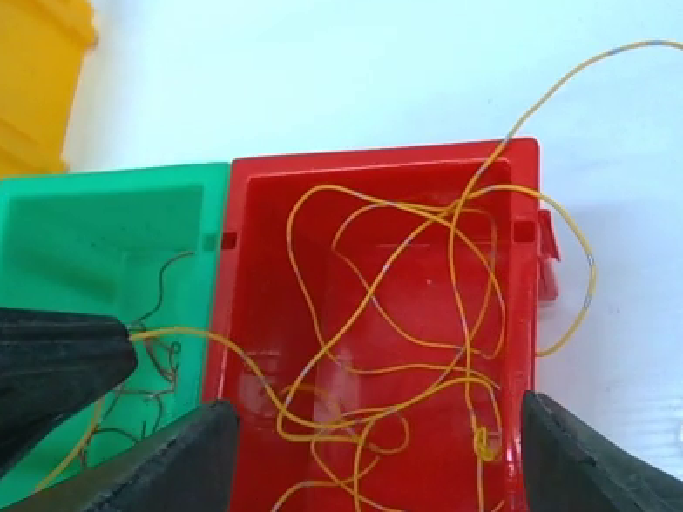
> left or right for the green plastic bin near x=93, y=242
Left
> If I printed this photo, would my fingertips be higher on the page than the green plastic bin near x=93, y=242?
No
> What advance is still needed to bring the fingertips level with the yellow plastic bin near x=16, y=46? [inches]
10.8in
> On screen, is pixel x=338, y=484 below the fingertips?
Yes
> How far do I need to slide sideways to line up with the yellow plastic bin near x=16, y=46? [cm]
20.2cm to the left
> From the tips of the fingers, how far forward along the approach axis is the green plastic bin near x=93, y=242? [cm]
17.9cm
